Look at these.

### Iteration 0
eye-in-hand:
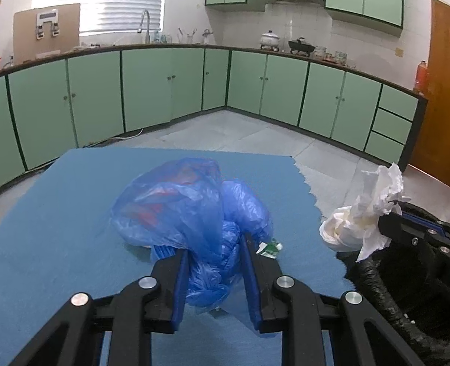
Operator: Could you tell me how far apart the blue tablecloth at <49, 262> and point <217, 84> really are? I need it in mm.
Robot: Going straight from the blue tablecloth at <49, 262> to point <217, 84> covers 2437 millimeters.
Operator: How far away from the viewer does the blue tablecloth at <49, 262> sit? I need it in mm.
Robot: The distance between the lens and the blue tablecloth at <49, 262> is 219 millimeters.
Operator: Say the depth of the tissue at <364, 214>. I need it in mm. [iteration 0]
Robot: The distance from the camera to the tissue at <364, 214> is 140 millimeters.

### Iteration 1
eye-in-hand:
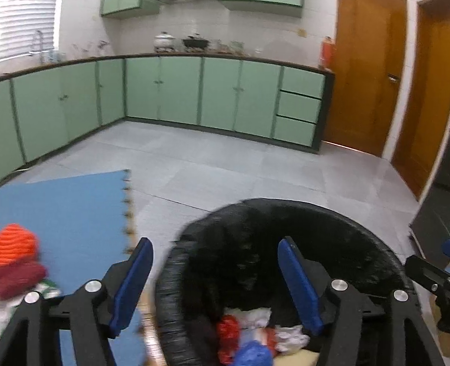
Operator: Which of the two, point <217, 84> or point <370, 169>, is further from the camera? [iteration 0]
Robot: Measured from the camera, the farther of point <217, 84> and point <370, 169> is point <217, 84>.
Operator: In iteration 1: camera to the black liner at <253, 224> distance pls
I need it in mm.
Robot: The depth at the black liner at <253, 224> is 335 millimeters.
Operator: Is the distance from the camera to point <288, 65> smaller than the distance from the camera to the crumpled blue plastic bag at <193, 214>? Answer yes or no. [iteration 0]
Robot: No.
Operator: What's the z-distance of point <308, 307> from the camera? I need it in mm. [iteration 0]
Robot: The estimated depth of point <308, 307> from the camera is 62 millimeters.
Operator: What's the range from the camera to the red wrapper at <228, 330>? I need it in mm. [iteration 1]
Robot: The depth at the red wrapper at <228, 330> is 351 millimeters.
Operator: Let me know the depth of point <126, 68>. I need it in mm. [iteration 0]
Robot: Relative to the camera, point <126, 68> sits at a depth of 1437 millimeters.
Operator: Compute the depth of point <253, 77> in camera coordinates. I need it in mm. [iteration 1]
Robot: Along the camera's viewing axis, point <253, 77> is 1806 millimeters out.
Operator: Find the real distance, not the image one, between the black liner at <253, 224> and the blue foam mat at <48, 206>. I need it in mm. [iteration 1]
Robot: Straight-line distance, the black liner at <253, 224> to the blue foam mat at <48, 206>: 348 millimeters.
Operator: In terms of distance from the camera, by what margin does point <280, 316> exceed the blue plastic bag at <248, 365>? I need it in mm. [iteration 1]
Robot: Depth-wise, point <280, 316> exceeds the blue plastic bag at <248, 365> by 122 millimeters.
